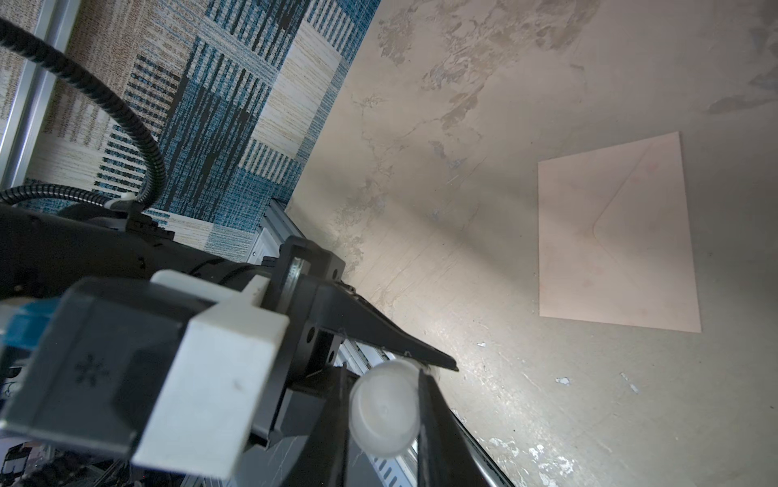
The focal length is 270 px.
At a constant speed, which of the envelope or the roughly white plastic tube would the camera reach sooner if heading straight for it?
Answer: The roughly white plastic tube.
Plotting raw top-origin pixel (x, y) centers on a standard y-up chart, which point sits nearer the chart's top, the envelope or the roughly white plastic tube?
Answer: The roughly white plastic tube.
If the roughly white plastic tube were moved to the other side of the envelope, which way would it travel in the picture, right or left?
Answer: Right.
If this photo were rotated a full 360 degrees, would the roughly white plastic tube end up to the left or right of the envelope?
Answer: Left.
Suppose a depth-based mist overlay is applied to the picture. Which of the envelope or the roughly white plastic tube would be hidden less by the mist?
Answer: The roughly white plastic tube.
